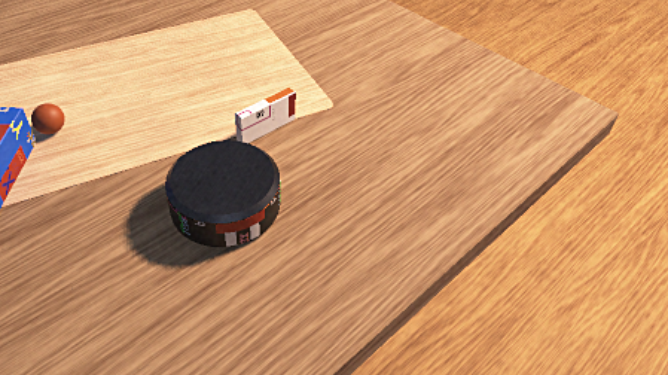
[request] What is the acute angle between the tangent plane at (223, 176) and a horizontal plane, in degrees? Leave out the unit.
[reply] 0
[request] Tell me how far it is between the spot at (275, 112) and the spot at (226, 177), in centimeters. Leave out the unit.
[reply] 10.1
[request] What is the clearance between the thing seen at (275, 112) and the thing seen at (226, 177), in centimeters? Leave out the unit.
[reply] 2.6
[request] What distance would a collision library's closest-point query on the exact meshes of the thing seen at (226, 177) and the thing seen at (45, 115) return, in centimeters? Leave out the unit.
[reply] 12.8
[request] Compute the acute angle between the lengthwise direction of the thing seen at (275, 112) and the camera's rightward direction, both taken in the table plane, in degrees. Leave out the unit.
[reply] 42
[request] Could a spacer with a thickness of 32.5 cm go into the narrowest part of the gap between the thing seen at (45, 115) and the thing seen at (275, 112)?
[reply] no
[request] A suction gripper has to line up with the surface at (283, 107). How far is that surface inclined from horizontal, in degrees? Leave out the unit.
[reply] 89
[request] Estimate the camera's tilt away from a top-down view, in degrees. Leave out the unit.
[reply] 43
